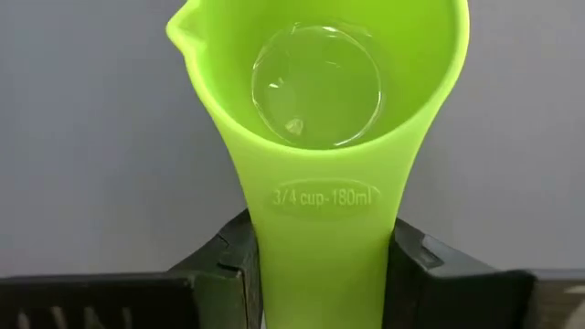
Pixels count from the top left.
Please tell me the depth of the spot at pixel (376, 277) as seen from the camera. (Unit: inches) Round it.
Answer: approx. 3 inches
How far is the spot at pixel (39, 152) away from the spot at pixel (293, 45)? (Unit: inches) Round it.
Answer: approx. 5 inches
Which is nearest the camera out of the spot at pixel (271, 52) and the spot at pixel (116, 157)?
Answer: the spot at pixel (271, 52)
Quick one: depth of the spot at pixel (168, 210)? (Unit: inches) Round it.
Answer: approx. 6 inches
By how much does the camera's distance to the spot at pixel (39, 152) exceed its distance to the spot at pixel (293, 45)? (Unit: inches) Round it.
Answer: approx. 1 inch
Find the distance between the spot at pixel (51, 90) and the camera. (Unit: inches) Round it.
Answer: approx. 6 inches
How far are the spot at pixel (376, 277) and the spot at pixel (51, 90) from each other? (Unit: inches) Round it.
Answer: approx. 7 inches
